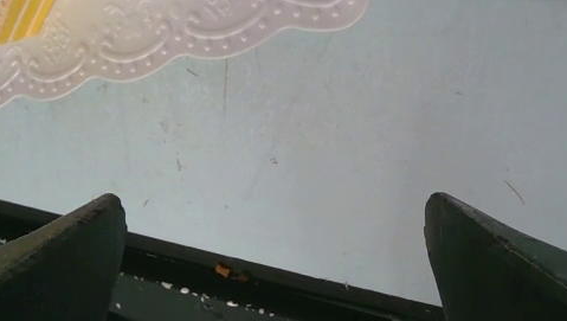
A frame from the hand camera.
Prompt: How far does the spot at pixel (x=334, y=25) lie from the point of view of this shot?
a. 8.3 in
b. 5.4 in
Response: a

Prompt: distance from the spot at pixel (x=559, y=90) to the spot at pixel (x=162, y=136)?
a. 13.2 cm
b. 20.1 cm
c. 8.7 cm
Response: b

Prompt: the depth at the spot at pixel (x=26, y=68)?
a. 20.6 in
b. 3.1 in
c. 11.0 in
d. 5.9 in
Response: c

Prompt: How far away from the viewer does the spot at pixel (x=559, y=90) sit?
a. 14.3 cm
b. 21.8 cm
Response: b

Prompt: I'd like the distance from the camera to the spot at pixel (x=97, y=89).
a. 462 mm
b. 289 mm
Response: b

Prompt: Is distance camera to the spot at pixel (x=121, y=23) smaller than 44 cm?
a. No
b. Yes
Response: b

